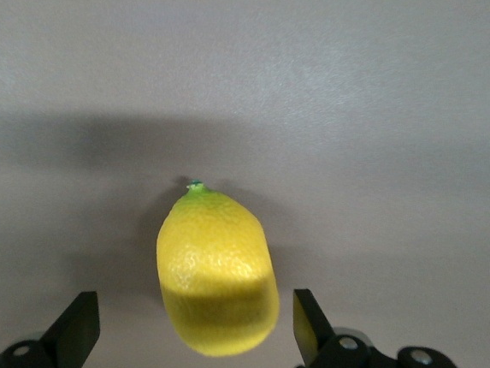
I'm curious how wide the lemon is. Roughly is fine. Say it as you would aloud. fifty-two millimetres
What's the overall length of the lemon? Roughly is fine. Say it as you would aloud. eighty-six millimetres
